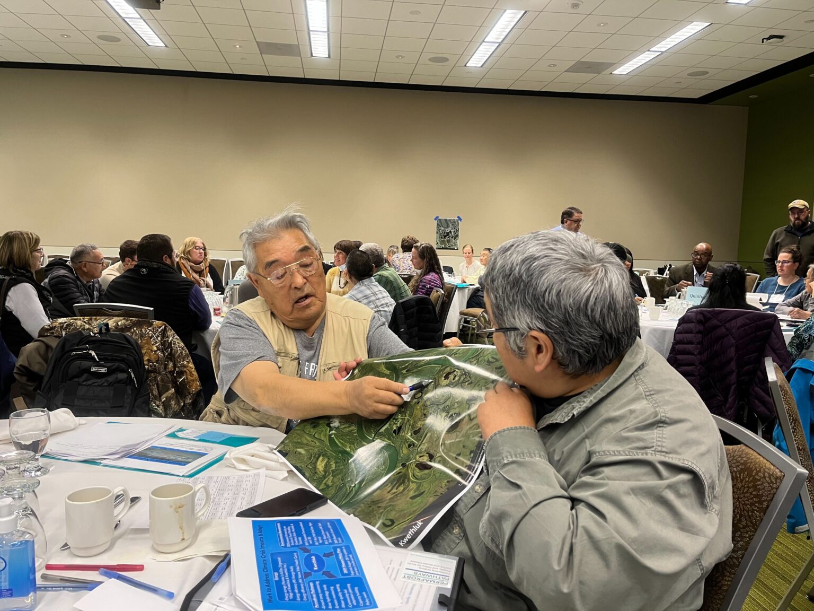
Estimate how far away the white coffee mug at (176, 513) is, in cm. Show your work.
Edge pixels: (178, 482), (178, 551)
True size across the view ≈ 11.5 cm
Apparent size = 551 - 482 = 69 px
Focal length ≈ 570 px
Distance = focal length · true size / apparent size = 570 · 11.5 / 69 = 95.0 cm
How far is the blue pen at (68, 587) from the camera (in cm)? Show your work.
Edge pixels: (36, 586), (98, 585)
True size across the view ≈ 9.3 cm
Apparent size = √((98 - 36)² + (586 - 585)²) = 62 px
Distance = focal length · true size / apparent size = 570 · 9.3 / 62 = 85.5 cm
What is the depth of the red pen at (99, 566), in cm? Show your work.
Edge pixels: (44, 567), (144, 567)
True size across the view ≈ 15.7 cm
Apparent size = 144 - 44 = 100 px
Distance = focal length · true size / apparent size = 570 · 15.7 / 100 = 89.5 cm
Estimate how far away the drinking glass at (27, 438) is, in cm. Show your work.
Edge pixels: (29, 408), (29, 476)
True size across the view ≈ 13.7 cm
Apparent size = 476 - 408 = 68 px
Distance = focal length · true size / apparent size = 570 · 13.7 / 68 = 114.8 cm
